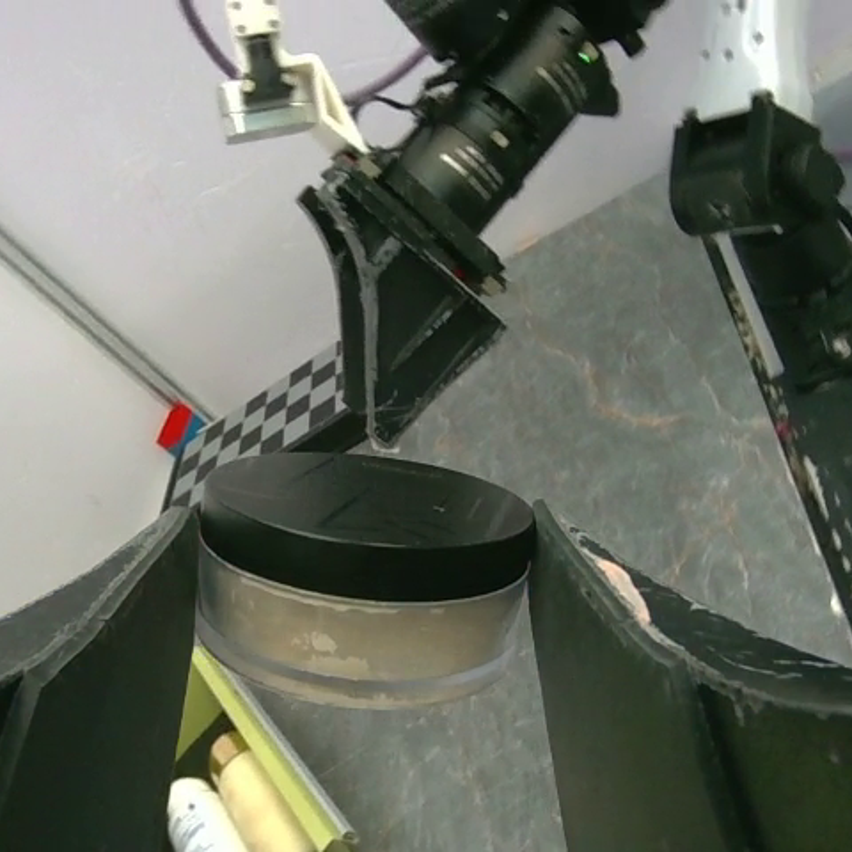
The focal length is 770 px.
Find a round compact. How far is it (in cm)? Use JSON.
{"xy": [364, 549], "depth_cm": 11.8}
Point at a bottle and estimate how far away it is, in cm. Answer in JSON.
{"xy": [270, 808], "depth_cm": 48.0}
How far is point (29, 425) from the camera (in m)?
0.915
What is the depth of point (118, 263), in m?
0.966
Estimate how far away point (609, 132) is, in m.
0.781
